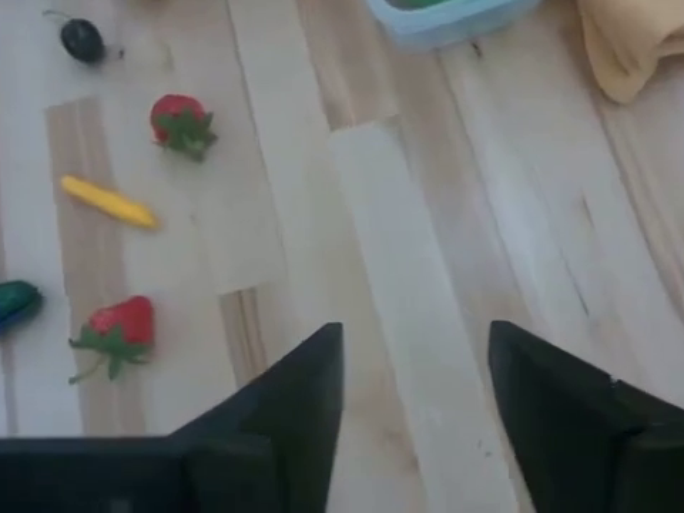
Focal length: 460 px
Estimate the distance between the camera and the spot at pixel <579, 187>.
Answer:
25.9 cm.
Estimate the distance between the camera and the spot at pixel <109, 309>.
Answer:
25.5 cm.
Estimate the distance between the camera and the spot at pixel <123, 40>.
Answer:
32.0 cm.
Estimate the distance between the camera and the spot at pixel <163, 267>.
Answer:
28.2 cm.
